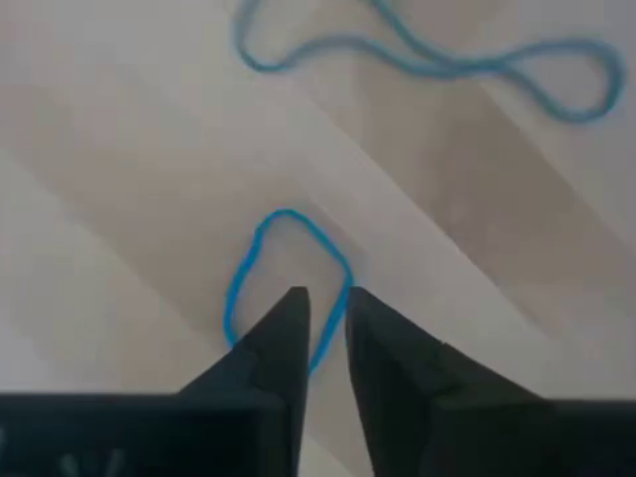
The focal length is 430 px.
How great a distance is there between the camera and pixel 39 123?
0.496ft

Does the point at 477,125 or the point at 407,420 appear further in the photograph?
the point at 477,125

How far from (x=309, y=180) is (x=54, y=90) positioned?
10.0cm

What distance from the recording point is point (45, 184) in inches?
6.03

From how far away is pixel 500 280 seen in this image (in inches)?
6.93

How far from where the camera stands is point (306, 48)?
160 millimetres

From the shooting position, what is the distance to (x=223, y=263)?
16.3cm

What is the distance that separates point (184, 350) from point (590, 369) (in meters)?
0.164

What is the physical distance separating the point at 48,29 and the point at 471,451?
182mm

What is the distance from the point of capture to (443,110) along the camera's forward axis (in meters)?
0.168

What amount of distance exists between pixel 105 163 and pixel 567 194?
0.178 metres

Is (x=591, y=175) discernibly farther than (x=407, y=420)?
Yes

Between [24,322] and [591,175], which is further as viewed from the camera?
[591,175]

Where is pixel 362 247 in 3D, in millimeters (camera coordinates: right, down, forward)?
(17, 3, 169)

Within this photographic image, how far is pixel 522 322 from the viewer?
0.179 m

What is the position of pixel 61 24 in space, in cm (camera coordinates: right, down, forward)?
(-9.4, -7.8, 14.9)

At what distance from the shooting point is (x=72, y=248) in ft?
0.512
